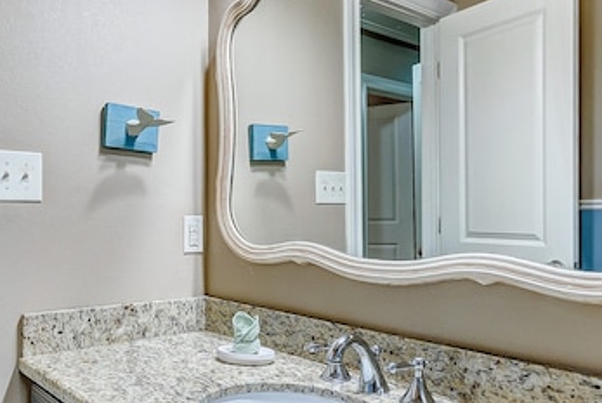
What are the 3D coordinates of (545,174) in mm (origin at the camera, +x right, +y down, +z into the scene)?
(407, -43, 946)

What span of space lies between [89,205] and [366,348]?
2.58 ft

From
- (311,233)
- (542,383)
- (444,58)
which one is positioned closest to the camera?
(542,383)

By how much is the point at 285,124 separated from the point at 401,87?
0.36 m

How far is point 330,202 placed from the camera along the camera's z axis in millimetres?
1305

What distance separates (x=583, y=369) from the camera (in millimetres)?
872

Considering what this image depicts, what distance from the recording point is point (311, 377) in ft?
3.69

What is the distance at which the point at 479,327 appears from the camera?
996mm

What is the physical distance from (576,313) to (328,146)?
0.65 meters

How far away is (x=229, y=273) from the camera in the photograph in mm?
1514

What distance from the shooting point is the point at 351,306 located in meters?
1.21

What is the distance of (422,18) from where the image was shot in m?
1.13

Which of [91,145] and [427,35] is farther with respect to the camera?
[91,145]

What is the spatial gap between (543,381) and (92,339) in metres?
1.01

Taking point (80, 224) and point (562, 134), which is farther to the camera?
point (80, 224)

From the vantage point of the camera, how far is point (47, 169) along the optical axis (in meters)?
1.27

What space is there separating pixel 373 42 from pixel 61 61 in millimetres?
764

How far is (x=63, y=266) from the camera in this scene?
129 centimetres

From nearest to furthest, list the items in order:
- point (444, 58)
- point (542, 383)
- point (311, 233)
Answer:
point (542, 383), point (444, 58), point (311, 233)

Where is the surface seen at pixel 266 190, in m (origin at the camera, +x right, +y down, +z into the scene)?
(-0.10, -0.03, 1.45)

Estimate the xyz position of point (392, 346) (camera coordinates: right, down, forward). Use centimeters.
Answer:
(18, 30, 110)

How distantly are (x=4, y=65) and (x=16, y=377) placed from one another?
741 millimetres
